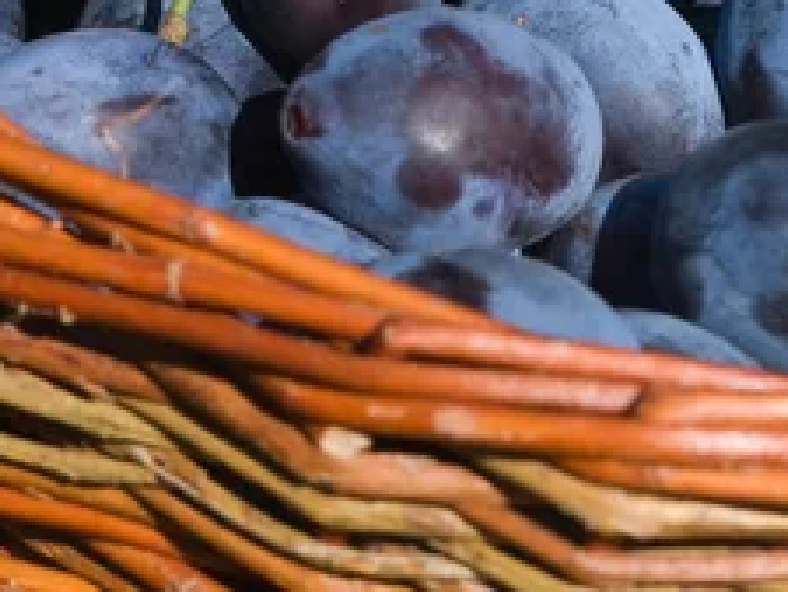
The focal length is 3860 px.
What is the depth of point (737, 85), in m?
0.514
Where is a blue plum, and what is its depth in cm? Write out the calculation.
Position in the image: (443, 131)
Endpoints: (281, 117), (600, 145)
Size in pixels = sqrt((600 - 281)^2 + (145 - 117)^2) = 320 px
True size: about 4.0 cm
Depth = focal length * true size / size in pixels = 3860 * 4.0 / 320 = 48.2 cm
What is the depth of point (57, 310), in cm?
43.2
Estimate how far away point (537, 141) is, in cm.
47.8
